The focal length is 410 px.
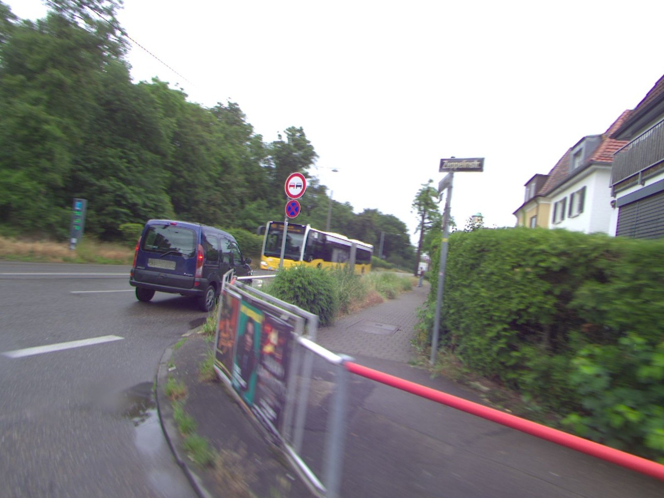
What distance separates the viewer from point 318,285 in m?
8.17

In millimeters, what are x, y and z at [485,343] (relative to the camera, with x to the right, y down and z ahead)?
(1943, 1156, 5082)

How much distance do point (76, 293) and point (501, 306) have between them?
8.71 metres

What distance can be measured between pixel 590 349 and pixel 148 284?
7.63 m

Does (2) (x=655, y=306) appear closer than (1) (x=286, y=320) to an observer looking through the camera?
Yes

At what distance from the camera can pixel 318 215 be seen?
7043 centimetres

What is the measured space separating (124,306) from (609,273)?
26.9 ft

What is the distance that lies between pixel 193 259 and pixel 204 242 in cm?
50

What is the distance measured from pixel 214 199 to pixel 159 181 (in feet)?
26.6

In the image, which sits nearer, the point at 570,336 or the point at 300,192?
the point at 570,336

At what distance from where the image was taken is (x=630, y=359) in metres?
3.57

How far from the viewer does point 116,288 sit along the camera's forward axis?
10.6m

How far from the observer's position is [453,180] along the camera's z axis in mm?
5761

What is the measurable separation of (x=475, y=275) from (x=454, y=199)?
107 cm

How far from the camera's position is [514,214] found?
4090 centimetres

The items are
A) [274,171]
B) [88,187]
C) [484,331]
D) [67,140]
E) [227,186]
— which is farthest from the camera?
[274,171]

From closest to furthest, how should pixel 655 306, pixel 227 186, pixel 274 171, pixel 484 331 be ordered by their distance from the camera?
pixel 655 306, pixel 484 331, pixel 227 186, pixel 274 171

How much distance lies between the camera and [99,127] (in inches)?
1074

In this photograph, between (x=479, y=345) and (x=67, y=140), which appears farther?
(x=67, y=140)

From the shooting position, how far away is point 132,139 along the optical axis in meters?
27.0

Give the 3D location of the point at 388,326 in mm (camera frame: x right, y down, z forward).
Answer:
(1328, 1748, 9461)

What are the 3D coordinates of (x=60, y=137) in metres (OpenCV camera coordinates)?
(-13.14, -5.17, 20.49)

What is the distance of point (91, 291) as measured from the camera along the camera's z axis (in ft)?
31.1
